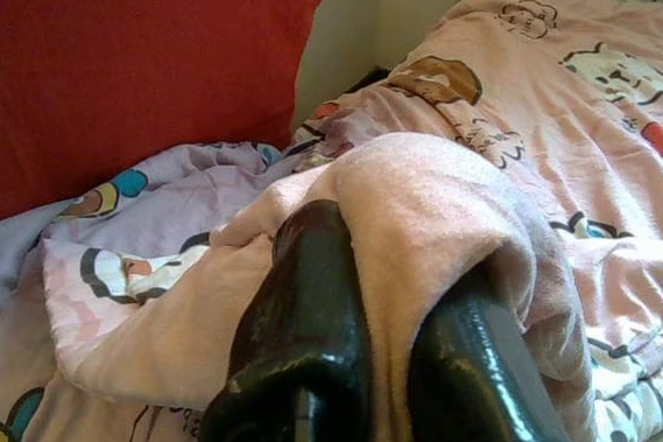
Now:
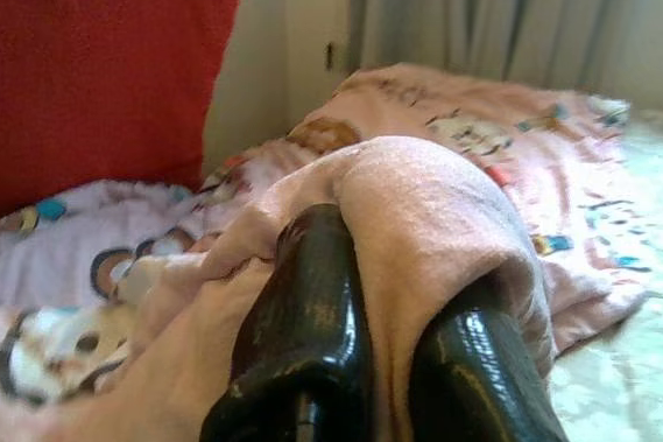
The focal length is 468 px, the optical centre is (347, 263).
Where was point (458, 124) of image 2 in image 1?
[603, 62]
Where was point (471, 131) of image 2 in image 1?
[620, 72]
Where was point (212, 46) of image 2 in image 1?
out of view
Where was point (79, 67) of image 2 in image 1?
[157, 5]
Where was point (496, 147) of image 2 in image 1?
[659, 94]
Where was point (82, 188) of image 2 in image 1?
[162, 155]
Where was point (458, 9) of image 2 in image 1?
out of view
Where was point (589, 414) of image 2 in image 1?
out of view
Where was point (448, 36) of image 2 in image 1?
out of view
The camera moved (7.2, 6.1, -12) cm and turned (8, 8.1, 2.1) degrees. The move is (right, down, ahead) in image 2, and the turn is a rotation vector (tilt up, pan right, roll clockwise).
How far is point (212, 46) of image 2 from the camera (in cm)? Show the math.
Match in image 1: out of view, so can't triangulate
Depth ≈ 68.5 cm
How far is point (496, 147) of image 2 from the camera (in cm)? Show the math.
Match in image 1: (659, 94)
Lens distortion: small
Without the rotation = (659, 94) rotated by (-8, -8.1, -2.1) degrees = (557, 166)
Parallax in x = 557 - 496 = 61 px
Pixels from centre = 557 - 347 = 210 px
Depth = (focal length · move right - pixels from centre · move ahead) / parallax = (468 · 7.2 - 210 · (-12)) / 61 = (3369.6 - (-2520)) / 61 = 5889.6 / 61 = 96.6 cm
